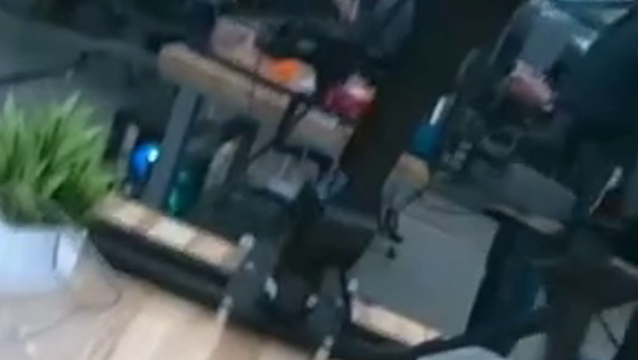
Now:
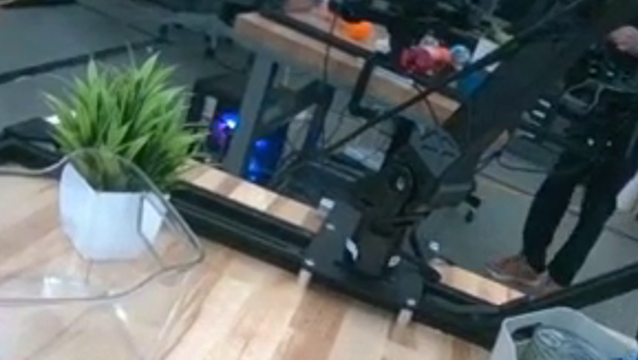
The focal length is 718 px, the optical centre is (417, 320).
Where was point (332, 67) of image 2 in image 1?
[257, 104]
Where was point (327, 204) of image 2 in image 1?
[248, 241]
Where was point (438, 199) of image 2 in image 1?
[354, 237]
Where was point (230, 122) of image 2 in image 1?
[152, 153]
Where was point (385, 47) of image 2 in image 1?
[309, 87]
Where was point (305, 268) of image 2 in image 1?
[224, 305]
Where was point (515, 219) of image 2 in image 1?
[437, 259]
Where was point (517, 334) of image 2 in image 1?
out of view
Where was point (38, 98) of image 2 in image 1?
out of view
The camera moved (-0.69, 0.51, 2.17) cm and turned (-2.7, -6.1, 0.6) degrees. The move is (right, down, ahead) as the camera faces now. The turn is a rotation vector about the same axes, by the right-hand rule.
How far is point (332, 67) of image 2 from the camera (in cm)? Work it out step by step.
Same point in image 1: (257, 104)
Lens distortion: small
Without the rotation = (257, 104) rotated by (2.7, 6.1, -0.6) degrees = (331, 72)
Shift in y = 72 - 67 = 5 px, too small to triangulate
Depth by eye ≈ 180.0 cm
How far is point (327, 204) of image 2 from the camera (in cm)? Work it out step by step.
Same point in image 1: (248, 241)
Lens distortion: small
Without the rotation = (248, 241) rotated by (2.7, 6.1, -0.6) degrees = (325, 210)
Shift in y = 210 - 204 = 6 px, too small to triangulate
Depth by eye ≈ 88.2 cm
